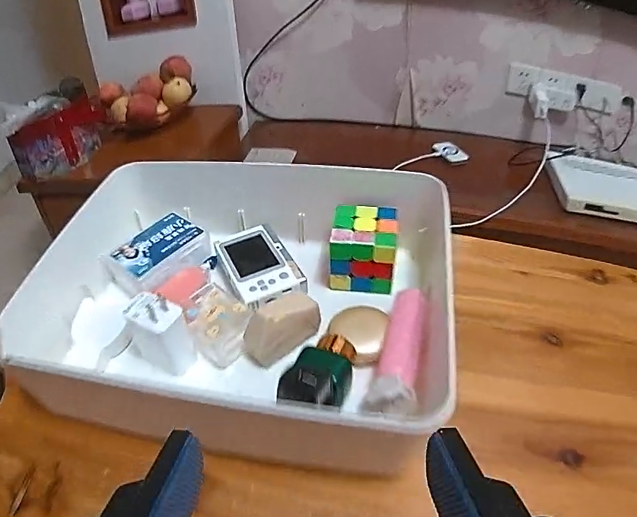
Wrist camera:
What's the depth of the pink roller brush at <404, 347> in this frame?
The depth is 31.4 centimeters.
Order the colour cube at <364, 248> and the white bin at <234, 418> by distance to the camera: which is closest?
Pretty sure it's the white bin.
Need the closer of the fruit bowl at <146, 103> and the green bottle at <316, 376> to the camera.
The green bottle, I think.
